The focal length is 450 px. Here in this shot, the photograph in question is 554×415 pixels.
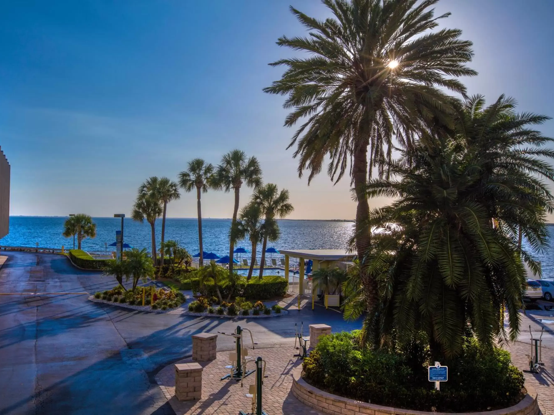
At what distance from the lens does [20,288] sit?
28.7 metres

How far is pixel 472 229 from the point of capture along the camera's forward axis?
9.62 metres

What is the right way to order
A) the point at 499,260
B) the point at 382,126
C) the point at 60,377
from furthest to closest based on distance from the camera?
1. the point at 382,126
2. the point at 60,377
3. the point at 499,260

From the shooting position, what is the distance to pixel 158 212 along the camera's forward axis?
152ft

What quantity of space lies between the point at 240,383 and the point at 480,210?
740 cm

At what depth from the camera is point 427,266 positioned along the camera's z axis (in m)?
10.4

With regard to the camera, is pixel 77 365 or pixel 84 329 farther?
pixel 84 329

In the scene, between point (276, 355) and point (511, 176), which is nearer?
point (511, 176)

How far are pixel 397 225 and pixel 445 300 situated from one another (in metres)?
2.16

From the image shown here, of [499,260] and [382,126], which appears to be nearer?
[499,260]

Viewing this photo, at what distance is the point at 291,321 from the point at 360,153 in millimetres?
10571

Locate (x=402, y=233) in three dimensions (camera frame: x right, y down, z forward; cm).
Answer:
(301, 64, 1091)

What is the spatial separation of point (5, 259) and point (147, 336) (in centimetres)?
4000

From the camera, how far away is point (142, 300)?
23922 mm

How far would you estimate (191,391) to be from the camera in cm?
1051

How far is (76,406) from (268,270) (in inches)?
1543

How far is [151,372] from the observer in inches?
502

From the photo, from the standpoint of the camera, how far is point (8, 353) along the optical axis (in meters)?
14.2

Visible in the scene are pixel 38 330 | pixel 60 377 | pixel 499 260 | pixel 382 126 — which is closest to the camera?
pixel 499 260

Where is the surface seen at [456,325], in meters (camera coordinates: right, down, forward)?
(3.99, 2.63, 10.10)

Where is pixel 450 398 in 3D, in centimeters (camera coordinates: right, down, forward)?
(367, 406, 964)

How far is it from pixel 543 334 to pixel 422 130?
1155 centimetres

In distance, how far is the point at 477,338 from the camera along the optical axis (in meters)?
10.4
